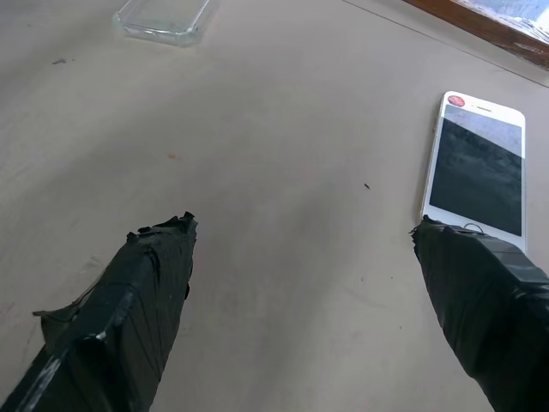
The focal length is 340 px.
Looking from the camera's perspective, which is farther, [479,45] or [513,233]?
[479,45]

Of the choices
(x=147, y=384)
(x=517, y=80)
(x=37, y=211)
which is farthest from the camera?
(x=517, y=80)

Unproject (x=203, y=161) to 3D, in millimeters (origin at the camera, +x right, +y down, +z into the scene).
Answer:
(-38, -25, 193)

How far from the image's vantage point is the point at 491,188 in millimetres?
196

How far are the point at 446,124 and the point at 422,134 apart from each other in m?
0.020

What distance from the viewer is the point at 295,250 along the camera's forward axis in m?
0.168

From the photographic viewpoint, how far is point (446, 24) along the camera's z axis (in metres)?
0.284

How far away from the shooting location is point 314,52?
0.249 meters

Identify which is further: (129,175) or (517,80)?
(517,80)

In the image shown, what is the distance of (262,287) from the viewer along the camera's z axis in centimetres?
15.8

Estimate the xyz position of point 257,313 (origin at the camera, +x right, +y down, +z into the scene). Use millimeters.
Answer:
(-6, 48, 151)

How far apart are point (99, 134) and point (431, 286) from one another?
0.193m

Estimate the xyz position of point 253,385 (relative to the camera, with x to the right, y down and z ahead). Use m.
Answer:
(-0.007, 0.073, 0.135)

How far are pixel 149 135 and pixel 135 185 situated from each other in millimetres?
37

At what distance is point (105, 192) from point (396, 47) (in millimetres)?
233

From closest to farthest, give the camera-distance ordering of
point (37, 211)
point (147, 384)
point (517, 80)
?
point (147, 384)
point (37, 211)
point (517, 80)

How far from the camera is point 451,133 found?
0.706 ft

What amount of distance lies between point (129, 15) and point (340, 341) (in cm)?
27.5

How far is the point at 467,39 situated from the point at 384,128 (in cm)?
14.1

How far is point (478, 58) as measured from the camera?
0.264 metres

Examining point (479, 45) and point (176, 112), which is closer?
point (176, 112)

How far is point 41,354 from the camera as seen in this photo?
0.181ft

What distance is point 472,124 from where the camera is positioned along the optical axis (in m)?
0.221
